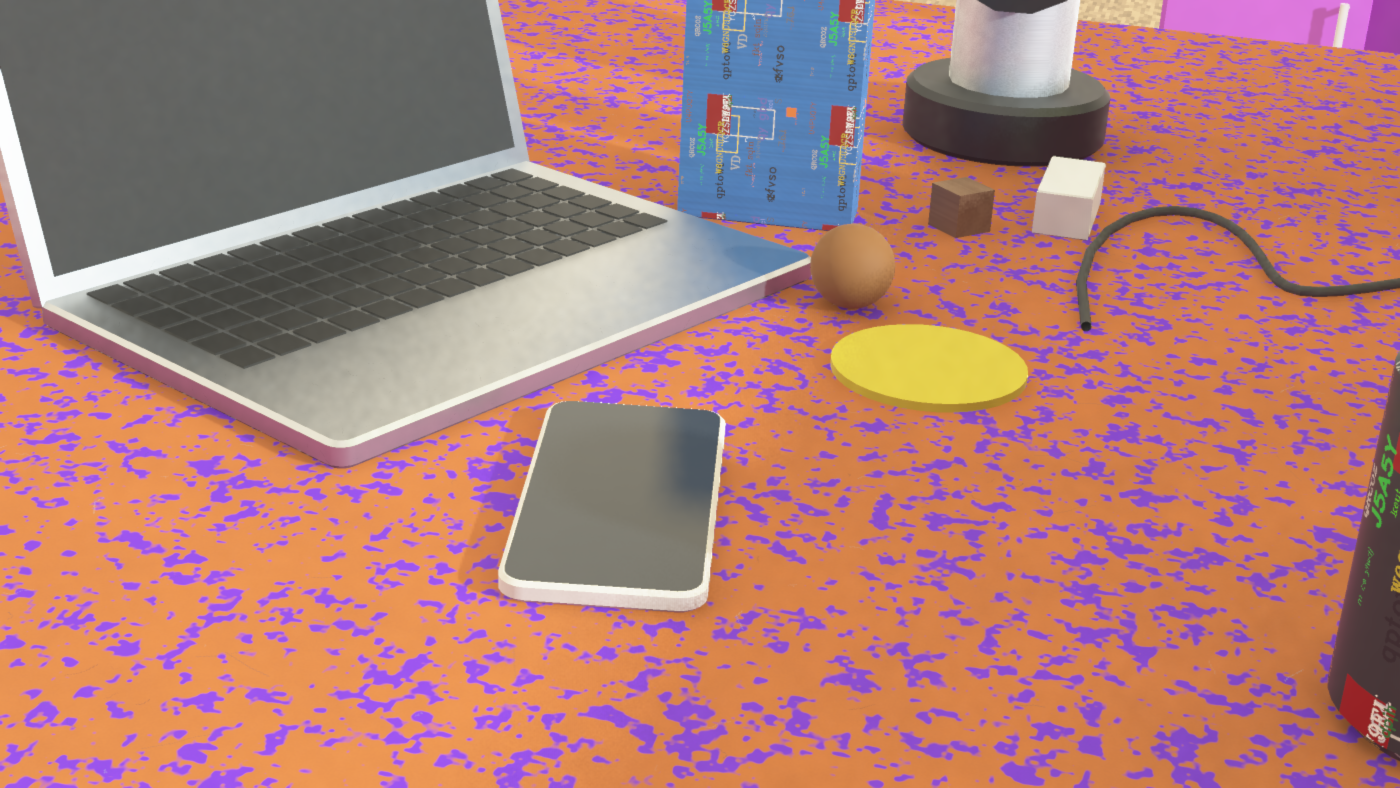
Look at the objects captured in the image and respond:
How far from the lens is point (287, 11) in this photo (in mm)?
945

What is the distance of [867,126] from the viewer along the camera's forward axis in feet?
3.921

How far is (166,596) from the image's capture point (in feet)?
2.162

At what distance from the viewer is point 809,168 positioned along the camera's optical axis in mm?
1007

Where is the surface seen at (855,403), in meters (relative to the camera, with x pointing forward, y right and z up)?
(0.826, 0.066, -0.004)

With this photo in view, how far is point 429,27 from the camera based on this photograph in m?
1.011

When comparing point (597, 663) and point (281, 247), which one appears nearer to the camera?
point (597, 663)

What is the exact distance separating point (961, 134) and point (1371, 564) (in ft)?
1.897

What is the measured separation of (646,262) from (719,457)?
0.199m

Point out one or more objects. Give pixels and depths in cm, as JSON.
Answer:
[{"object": "laptop", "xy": [330, 215], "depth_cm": 96.8}]

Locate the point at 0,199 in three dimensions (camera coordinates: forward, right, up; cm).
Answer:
(100.5, -35.9, 10.0)

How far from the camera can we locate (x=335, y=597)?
664 millimetres

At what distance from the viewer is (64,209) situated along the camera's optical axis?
860 millimetres

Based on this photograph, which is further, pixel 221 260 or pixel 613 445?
pixel 221 260

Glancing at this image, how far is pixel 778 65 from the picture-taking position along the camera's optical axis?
988mm

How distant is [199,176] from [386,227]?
0.094 metres

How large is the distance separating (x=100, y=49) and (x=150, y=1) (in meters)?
0.035

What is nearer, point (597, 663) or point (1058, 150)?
point (597, 663)
